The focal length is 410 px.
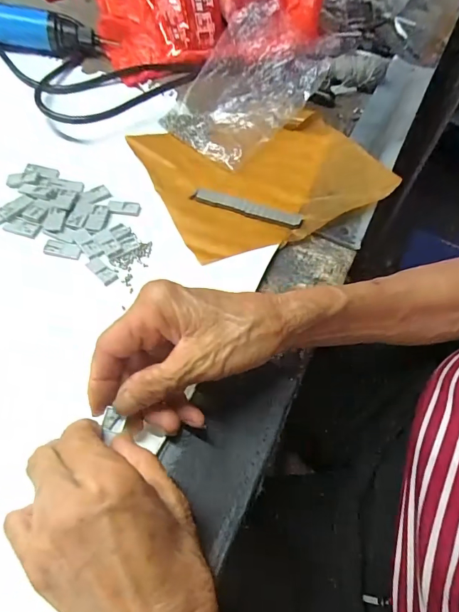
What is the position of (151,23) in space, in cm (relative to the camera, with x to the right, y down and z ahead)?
(-9.3, -32.8, 52.9)

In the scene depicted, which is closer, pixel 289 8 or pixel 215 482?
pixel 215 482

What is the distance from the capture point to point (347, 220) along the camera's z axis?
36.3 centimetres

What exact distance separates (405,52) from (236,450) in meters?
0.57

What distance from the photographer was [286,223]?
362mm

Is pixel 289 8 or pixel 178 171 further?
pixel 289 8

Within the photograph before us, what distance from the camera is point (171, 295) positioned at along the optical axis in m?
0.21

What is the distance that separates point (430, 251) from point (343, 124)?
154.2 cm

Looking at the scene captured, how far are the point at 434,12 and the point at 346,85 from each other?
30.8 cm

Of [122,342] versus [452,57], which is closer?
[122,342]

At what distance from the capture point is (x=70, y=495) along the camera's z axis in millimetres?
151

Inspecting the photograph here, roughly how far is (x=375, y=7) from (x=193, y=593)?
74.3 centimetres

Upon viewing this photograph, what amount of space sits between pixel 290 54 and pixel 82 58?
25.5cm

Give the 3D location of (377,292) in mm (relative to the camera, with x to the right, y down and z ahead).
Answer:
(94, -7, 264)

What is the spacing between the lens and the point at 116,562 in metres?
0.14

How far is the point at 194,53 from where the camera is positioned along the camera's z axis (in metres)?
0.51

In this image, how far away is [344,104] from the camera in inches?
19.56

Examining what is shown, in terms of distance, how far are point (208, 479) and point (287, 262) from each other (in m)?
0.19

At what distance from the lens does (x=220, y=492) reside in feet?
0.72

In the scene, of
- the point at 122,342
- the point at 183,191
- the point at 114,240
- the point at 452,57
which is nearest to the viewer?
the point at 122,342

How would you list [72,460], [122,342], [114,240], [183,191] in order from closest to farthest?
[72,460] → [122,342] → [114,240] → [183,191]

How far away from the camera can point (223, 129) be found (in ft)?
1.40

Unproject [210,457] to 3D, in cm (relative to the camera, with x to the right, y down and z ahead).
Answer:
(-1.1, 9.1, 23.2)
